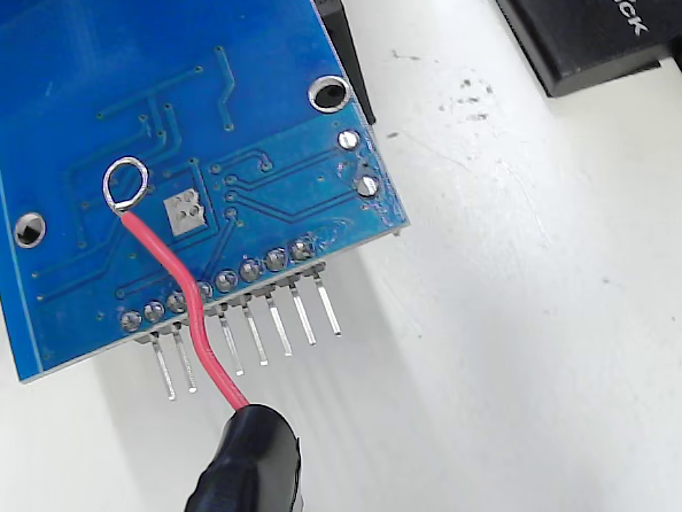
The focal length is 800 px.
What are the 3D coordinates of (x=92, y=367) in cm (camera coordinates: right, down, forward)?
(-7.5, 3.4, 22.7)

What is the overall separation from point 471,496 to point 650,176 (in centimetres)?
10.6

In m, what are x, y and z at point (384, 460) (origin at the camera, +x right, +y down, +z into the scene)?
(0.012, 0.055, 0.208)

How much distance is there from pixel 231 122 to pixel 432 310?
0.09 m

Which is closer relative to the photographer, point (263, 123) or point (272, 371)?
point (263, 123)

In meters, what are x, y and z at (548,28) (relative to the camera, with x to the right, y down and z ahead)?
(0.061, -0.068, 0.219)

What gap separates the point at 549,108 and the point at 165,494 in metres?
0.16

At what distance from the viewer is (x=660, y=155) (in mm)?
218

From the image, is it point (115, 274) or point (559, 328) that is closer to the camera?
point (115, 274)

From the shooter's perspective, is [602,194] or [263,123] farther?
[602,194]

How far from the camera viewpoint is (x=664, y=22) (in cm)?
21.4

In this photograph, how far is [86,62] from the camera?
0.16 meters

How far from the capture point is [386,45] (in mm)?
240

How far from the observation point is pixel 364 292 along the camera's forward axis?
221 millimetres

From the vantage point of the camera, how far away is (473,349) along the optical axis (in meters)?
0.21

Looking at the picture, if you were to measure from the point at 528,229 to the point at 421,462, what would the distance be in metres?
0.07

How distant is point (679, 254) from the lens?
21.0 cm

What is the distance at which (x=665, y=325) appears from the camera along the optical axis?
0.674 ft

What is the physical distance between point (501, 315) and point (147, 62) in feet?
0.38

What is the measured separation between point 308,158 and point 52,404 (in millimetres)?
130

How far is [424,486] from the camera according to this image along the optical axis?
0.20 meters
